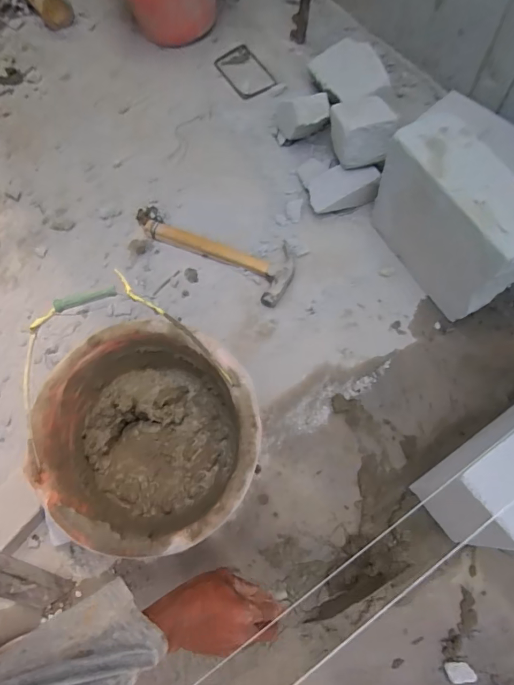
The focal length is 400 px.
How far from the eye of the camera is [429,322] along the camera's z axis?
74.1 cm

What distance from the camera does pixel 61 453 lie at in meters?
0.51

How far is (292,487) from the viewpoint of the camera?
63.4cm

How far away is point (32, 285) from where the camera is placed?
32.97 inches

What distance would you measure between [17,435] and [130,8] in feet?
3.57

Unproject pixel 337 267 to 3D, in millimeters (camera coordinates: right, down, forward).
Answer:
(157, -138, 802)

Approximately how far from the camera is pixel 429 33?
3.128 ft

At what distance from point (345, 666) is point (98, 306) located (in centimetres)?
73.2

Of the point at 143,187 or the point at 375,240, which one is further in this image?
the point at 143,187

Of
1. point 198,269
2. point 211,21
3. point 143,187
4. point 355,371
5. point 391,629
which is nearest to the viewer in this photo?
point 391,629

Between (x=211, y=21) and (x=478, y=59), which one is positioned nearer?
(x=478, y=59)

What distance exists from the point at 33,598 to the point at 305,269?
0.69 m

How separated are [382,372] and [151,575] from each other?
50.5 cm

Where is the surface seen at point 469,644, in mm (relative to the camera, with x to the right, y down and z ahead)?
(307, 435, 525)

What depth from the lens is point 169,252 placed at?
2.776ft

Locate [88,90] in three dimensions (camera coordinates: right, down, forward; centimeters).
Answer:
(-40.5, -59.7, 107.2)

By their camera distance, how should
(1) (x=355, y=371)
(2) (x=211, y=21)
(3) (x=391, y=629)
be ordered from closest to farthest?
(3) (x=391, y=629) → (1) (x=355, y=371) → (2) (x=211, y=21)

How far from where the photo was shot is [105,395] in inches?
23.45

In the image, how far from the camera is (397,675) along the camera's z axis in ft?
1.68

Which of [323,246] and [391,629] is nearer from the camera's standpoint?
[391,629]

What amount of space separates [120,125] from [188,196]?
0.28m

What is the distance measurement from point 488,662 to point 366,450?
0.34 m

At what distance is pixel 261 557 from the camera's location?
59.3cm
